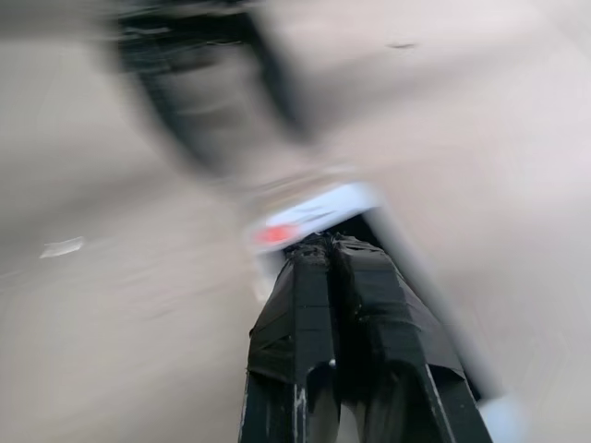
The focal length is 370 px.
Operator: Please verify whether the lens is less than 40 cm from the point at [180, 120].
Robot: yes
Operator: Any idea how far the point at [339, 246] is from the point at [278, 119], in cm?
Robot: 13.6
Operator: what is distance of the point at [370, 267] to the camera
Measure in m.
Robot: 0.071
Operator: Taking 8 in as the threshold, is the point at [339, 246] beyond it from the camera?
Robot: no
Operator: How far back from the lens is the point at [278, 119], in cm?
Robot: 20.2
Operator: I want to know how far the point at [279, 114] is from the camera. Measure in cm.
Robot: 20.3
